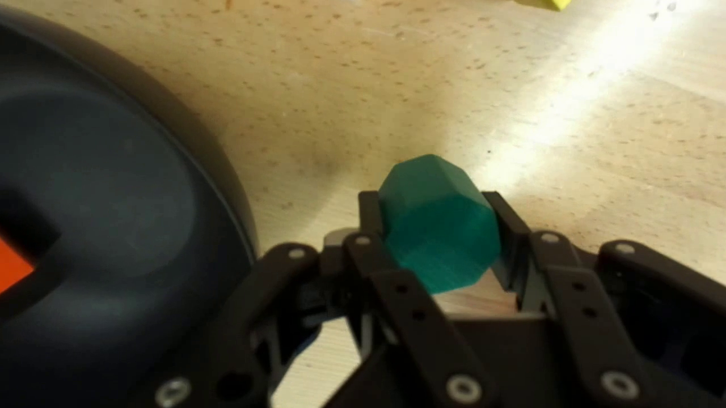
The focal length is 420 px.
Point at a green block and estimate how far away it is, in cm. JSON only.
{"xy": [439, 243], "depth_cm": 13.8}
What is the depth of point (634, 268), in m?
0.11
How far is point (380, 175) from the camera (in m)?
0.19
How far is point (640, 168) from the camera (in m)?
0.20
